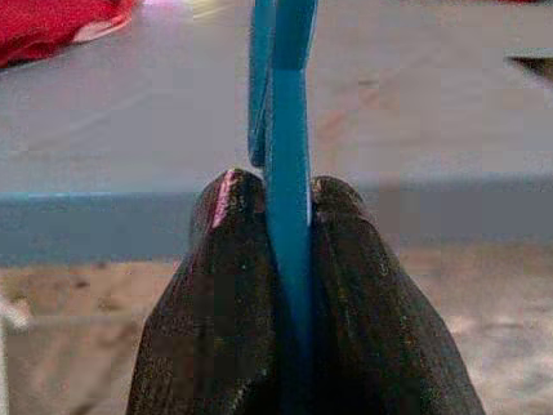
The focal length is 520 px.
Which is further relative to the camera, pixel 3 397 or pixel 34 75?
pixel 3 397

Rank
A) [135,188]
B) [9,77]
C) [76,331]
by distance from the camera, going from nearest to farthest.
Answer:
1. [135,188]
2. [9,77]
3. [76,331]

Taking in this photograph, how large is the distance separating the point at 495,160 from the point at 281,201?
195 mm

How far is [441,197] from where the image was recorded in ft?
0.780

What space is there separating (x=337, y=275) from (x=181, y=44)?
1.218ft

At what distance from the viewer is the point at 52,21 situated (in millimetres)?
344

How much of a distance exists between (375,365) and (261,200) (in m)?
0.032

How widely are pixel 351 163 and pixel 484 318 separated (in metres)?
1.009

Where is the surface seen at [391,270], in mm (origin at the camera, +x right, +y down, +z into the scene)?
(15, 8, 69)

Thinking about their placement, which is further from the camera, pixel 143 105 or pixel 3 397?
pixel 3 397

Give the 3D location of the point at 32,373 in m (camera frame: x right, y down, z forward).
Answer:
(-0.455, 0.308, 0.959)

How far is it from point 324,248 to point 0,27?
323mm

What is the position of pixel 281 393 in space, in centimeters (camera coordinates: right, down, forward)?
(0.0, 2.3, 6.7)

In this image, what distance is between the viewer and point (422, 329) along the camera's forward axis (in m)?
0.063

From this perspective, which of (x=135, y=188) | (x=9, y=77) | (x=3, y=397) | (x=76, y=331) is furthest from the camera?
(x=76, y=331)

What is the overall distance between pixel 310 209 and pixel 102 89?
0.271 meters

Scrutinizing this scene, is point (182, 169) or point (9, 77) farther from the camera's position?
point (9, 77)

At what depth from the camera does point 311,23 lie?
0.081 metres

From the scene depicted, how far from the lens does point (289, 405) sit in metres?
0.067

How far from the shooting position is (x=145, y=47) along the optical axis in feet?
1.281

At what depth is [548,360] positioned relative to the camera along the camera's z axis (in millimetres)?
1054

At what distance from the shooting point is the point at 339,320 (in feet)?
0.207

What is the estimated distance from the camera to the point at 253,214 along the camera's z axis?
0.255ft
